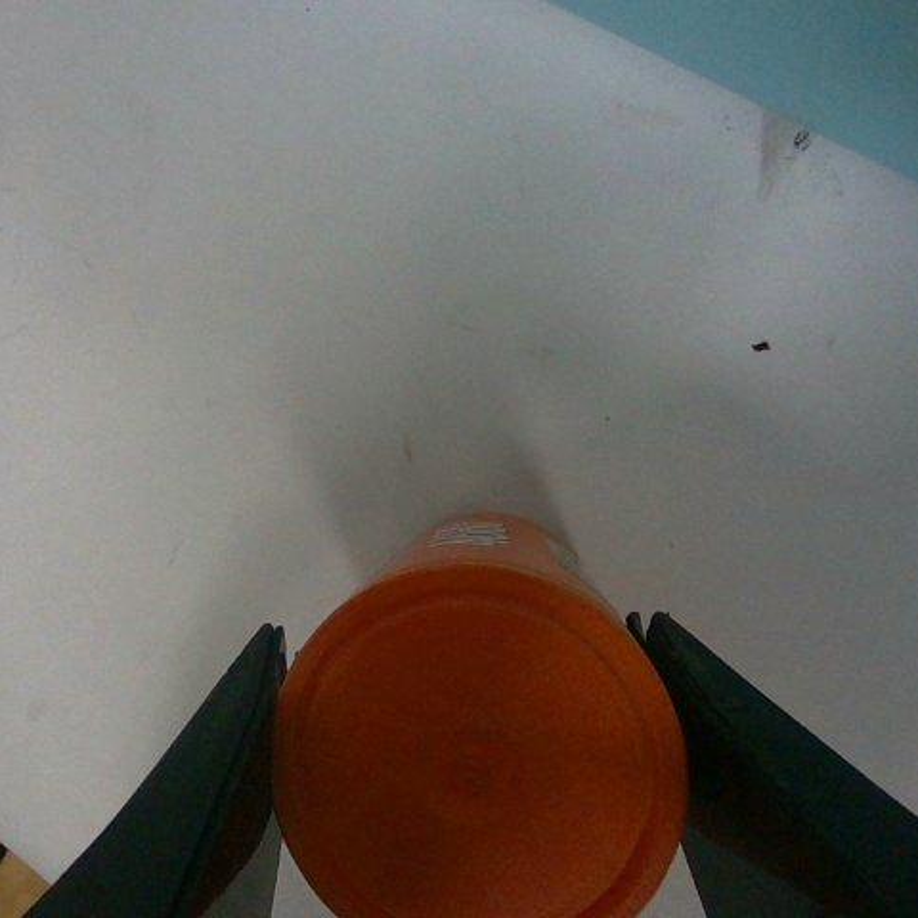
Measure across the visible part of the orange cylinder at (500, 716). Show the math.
Physical span ≈ 4.3 cm
Edges: (276, 716), (674, 716)
Span in the image = 674 − 276 = 398 px
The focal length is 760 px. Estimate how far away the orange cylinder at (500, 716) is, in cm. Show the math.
Distance from the camera = focal length × physical span ÷ span in the image = 760 × 4.3 ÷ 398 = 8.2 cm
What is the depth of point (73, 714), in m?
0.185
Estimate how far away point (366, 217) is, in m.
0.163
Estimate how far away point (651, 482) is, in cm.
15.2
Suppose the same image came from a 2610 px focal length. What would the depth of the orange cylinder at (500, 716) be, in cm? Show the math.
Distance from the camera = focal length × physical span ÷ span in the image = 2610 × 4.3 ÷ 398 = 28.2 cm
